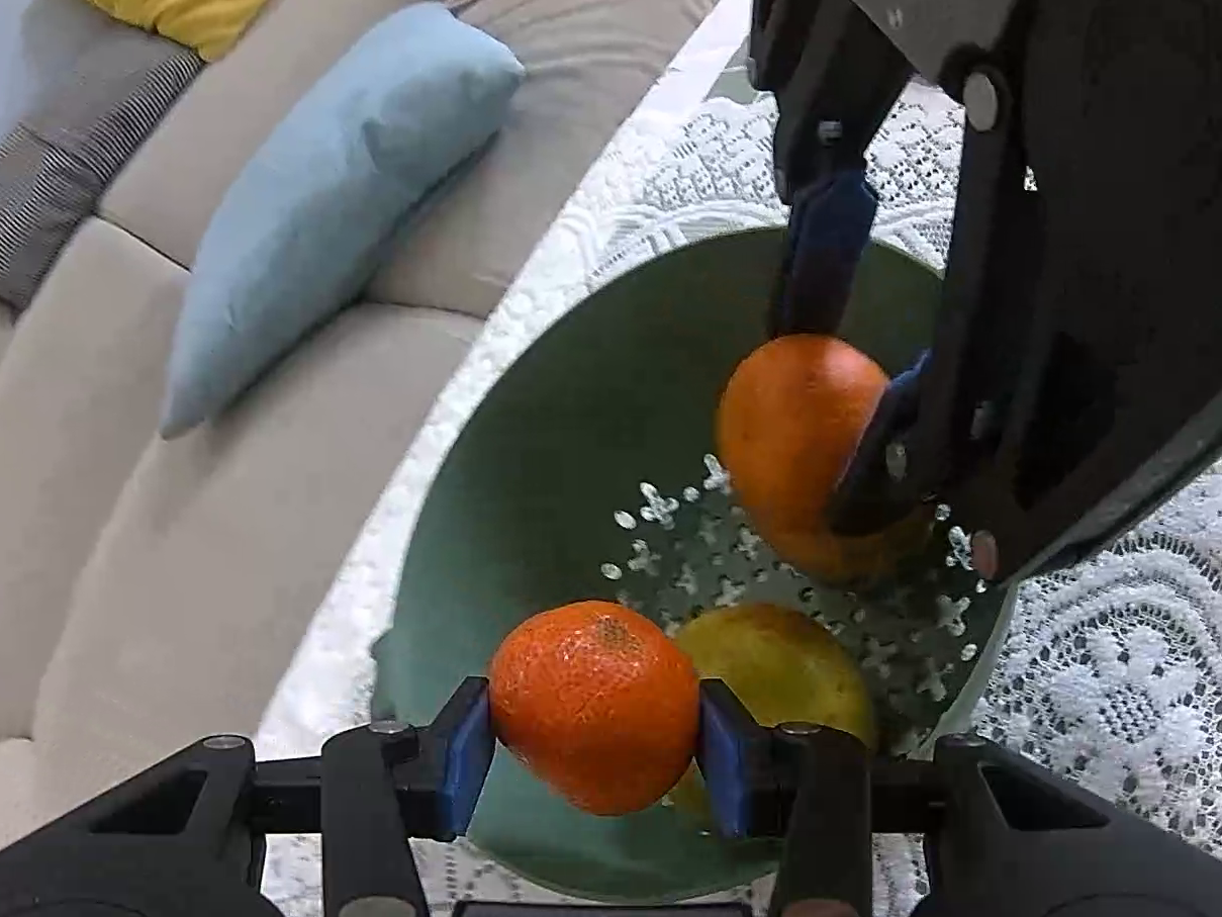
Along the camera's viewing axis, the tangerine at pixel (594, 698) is 0.131 m out.
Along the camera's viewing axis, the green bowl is 0.272 m out.
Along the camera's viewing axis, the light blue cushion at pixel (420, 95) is 0.512 m out.
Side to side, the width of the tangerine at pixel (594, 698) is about 0.042 m.
